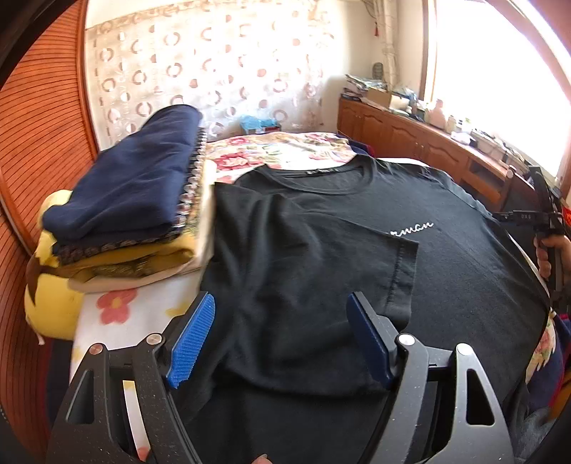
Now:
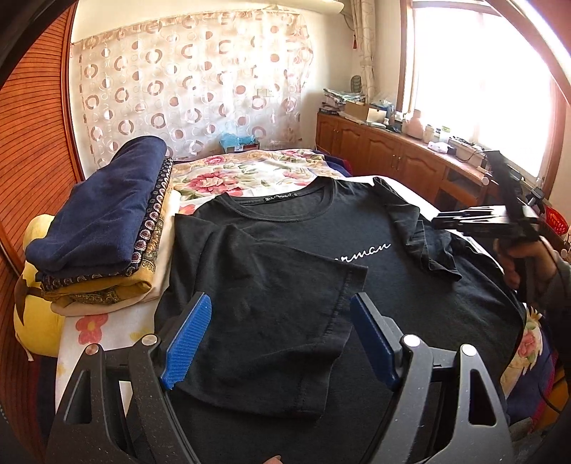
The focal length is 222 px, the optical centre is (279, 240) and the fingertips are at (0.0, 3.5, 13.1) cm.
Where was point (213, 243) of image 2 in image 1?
[262, 211]
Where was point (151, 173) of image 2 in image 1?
[189, 138]
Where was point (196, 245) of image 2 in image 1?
[242, 212]
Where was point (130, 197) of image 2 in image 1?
[169, 158]
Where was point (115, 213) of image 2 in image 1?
[153, 173]
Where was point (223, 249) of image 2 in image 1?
[273, 217]
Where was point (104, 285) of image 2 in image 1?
[136, 254]
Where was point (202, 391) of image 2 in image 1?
[259, 373]
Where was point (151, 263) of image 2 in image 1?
[193, 230]
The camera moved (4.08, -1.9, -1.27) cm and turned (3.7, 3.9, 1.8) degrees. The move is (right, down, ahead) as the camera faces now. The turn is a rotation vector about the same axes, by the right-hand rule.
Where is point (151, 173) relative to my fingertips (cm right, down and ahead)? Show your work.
In image 1: (189, 138)
Lens distortion: too large to triangulate
Depth ≈ 25.8 cm
Right of the camera ≈ -17.7 cm
Down from the camera ≈ -9.2 cm
From the fingertips = (right, down, depth) − fingertips = (-17.7, -9.2, 25.8) − (0.0, 3.5, 13.1) = (-17.7, -12.7, 12.7) cm
Would the fingertips close on that exact spot? no
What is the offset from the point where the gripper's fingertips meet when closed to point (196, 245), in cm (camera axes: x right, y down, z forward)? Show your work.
In image 1: (242, 212)
Lens distortion: too large to triangulate
Depth ≈ 24.3 cm
Right of the camera ≈ -9.7 cm
Down from the camera ≈ 0.6 cm
From the fingertips = (right, down, depth) − fingertips = (-9.7, 0.6, 24.3) − (0.0, 3.5, 13.1) = (-9.7, -2.9, 11.2) cm
Would the fingertips close on that exact spot? no
